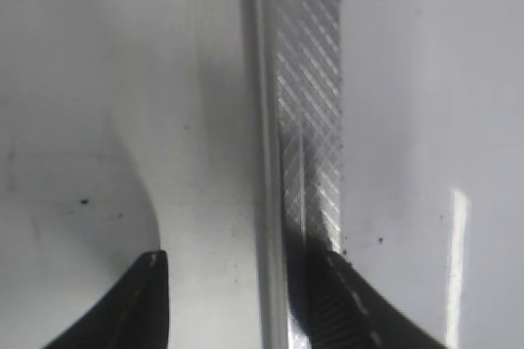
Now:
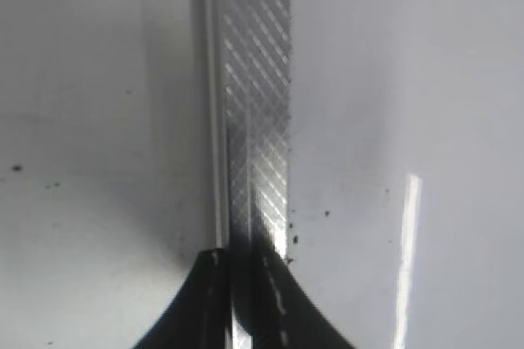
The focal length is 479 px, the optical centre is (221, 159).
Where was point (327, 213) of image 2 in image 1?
[380, 240]
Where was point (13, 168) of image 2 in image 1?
[80, 202]
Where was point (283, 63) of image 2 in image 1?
[333, 95]
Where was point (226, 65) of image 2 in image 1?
[279, 99]
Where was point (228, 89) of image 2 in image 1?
[281, 122]
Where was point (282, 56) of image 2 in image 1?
[332, 88]
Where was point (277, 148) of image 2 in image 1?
[329, 176]
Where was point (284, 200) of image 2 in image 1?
[337, 228]
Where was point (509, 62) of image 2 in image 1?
out of view
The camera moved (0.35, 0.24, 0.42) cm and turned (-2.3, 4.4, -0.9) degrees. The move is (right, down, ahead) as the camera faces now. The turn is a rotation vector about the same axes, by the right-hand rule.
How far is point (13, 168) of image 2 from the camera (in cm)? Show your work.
Same point in image 1: (80, 202)
Lens distortion: small
Corrected for the turn = (80, 202) rotated by (2.3, -4.4, 0.9) degrees = (39, 181)
Shift in x = 39 - 13 = 26 px
Pixels from centre = 39 - 221 = -182 px
Depth = (focal length · move right - pixels from centre · move ahead) / shift = (479 · 0.35 - (-182) · 0.42) / 26 = (167.65 - (-76.44)) / 26 = 244.09 / 26 = 9.4 cm
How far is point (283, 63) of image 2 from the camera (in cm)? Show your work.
Same point in image 1: (333, 95)
Lens distortion: small
Corrected for the turn = (333, 95) rotated by (2.3, -4.4, 0.9) degrees = (296, 78)
Shift in y = 78 - 63 = 15 px
Pixels from centre = 78 - 159 = -81 px
Depth = (focal length · move down - pixels from centre · move ahead) / shift = (479 · 0.24 - (-81) · 0.42) / 15 = (114.96 - (-34.02)) / 15 = 148.98 / 15 = 9.9 cm
